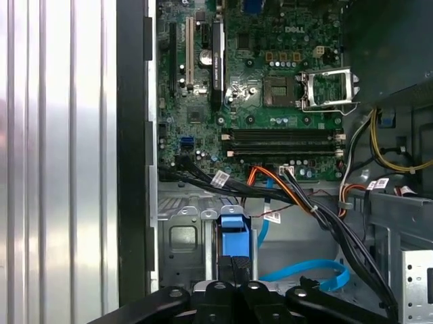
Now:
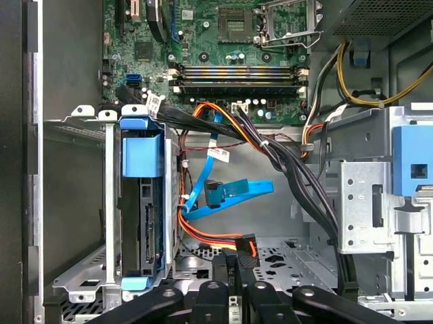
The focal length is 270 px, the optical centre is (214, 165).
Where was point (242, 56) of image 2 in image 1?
[286, 120]
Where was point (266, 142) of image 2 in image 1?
[316, 207]
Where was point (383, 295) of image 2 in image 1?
out of view
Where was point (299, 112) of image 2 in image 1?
[335, 169]
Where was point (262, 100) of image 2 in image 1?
[304, 161]
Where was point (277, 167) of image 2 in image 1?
[325, 228]
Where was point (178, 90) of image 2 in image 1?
[231, 155]
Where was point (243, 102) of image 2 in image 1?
[289, 164]
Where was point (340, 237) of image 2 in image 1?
[401, 312]
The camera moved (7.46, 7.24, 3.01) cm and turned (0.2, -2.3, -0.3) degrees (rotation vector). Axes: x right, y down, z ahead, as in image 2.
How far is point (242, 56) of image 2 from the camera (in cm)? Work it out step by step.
Match in image 1: (286, 120)
Lens distortion: small
With the camera's turn undone = (286, 120) rotated by (-0.2, 2.3, 0.3) degrees = (298, 121)
Shift in y = 121 - 56 = 65 px
Pixels from centre = 121 - 165 = -44 px
Depth = (focal length * move down - pixels from centre * move ahead) / shift = (270 * 7.24 - (-44) * 3.01) / 65 = (1954.8 - (-132.44)) / 65 = 2087.24 / 65 = 32.1 cm
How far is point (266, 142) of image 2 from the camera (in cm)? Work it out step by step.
Match in image 1: (316, 207)
Lens distortion: small
With the camera's turn undone = (316, 207) rotated by (-0.2, 2.3, 0.3) degrees = (328, 209)
Shift in y = 209 - 142 = 67 px
Pixels from centre = 209 - 165 = 44 px
Depth = (focal length * move down - pixels from centre * move ahead) / shift = (270 * 7.24 - 44 * 3.01) / 67 = (1954.8 - 132.44) / 67 = 1822.36 / 67 = 27.2 cm
